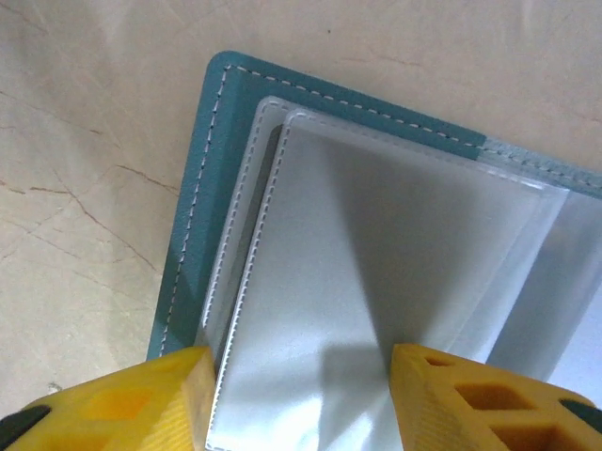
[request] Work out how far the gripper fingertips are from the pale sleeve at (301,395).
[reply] 15 mm.
